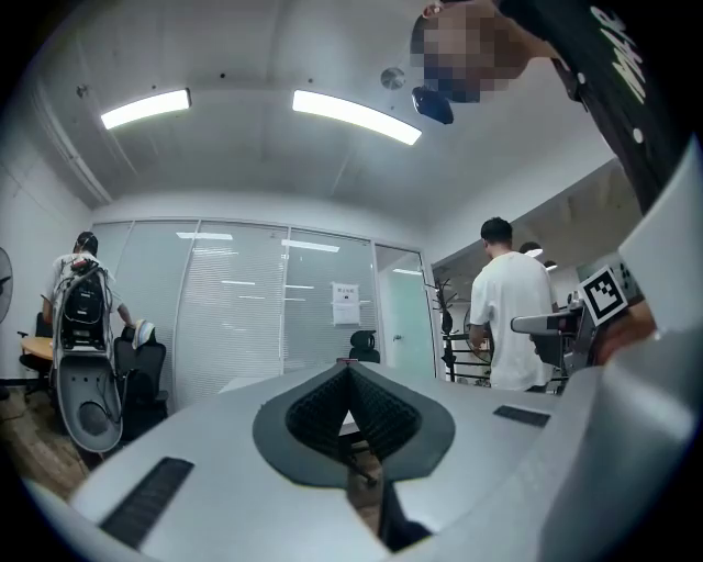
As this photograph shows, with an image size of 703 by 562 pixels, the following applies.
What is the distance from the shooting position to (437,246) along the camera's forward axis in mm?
2414

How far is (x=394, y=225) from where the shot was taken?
97.05 inches

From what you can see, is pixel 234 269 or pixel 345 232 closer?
pixel 234 269

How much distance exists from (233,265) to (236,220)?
54.4cm

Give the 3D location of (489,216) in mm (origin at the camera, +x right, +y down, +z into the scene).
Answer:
(1759, -827, 1637)

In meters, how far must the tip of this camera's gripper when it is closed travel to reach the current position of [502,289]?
0.871

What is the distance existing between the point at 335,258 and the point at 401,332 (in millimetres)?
1257

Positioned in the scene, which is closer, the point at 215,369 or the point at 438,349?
the point at 215,369

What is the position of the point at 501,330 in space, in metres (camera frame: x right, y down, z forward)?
(0.712, 0.228, 0.599)

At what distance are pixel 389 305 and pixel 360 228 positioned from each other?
1102 millimetres

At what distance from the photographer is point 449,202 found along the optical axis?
2236 millimetres

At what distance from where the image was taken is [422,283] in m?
2.413

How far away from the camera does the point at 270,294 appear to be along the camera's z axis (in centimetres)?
157.3

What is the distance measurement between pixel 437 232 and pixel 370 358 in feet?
7.459

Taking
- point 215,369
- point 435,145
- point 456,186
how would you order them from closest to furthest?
point 215,369 → point 435,145 → point 456,186

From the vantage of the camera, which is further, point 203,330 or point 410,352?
point 410,352

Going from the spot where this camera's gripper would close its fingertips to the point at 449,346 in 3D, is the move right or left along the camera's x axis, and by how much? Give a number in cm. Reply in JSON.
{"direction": "right", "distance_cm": 119.7}

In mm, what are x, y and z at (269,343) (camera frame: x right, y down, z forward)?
(-759, 580, 1443)

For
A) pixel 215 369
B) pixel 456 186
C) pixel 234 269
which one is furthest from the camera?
pixel 456 186

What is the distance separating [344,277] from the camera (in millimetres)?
1925

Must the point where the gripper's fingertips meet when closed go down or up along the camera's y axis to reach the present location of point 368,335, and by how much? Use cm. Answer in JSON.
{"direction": "down", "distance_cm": 35.0}

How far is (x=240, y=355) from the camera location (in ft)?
4.297

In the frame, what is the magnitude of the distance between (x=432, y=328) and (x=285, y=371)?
6.565 ft

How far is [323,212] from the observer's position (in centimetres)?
206.2

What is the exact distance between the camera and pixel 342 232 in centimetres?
206.0

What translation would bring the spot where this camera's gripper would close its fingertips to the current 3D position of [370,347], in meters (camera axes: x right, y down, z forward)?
(0.152, 0.433, 1.074)

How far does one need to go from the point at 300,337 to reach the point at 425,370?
175.9 cm
